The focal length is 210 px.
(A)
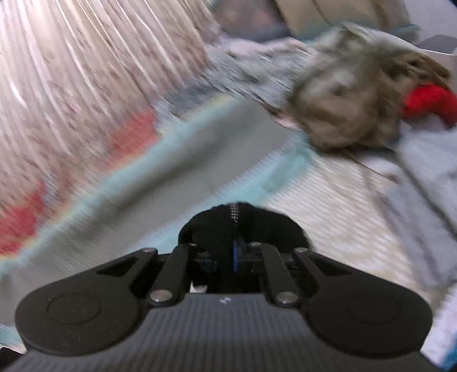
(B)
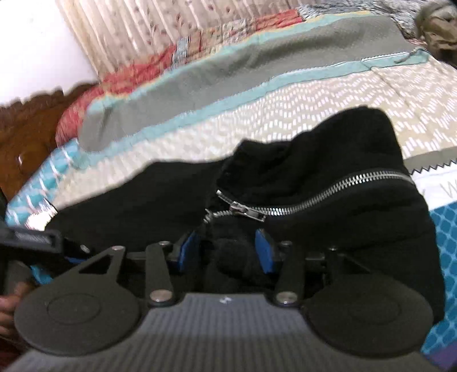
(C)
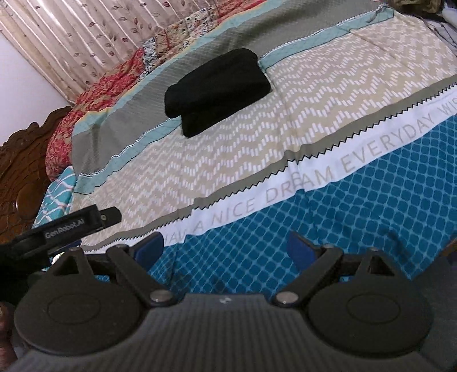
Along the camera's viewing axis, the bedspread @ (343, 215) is 16 cm out.
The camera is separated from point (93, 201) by 57 cm.
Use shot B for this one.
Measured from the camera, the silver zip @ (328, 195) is 13 cm away.
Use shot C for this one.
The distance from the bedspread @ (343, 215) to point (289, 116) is 16 cm.
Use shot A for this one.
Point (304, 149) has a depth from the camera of 31 cm.
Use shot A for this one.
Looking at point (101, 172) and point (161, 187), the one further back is point (101, 172).
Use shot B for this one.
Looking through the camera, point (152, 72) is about 96 cm away.
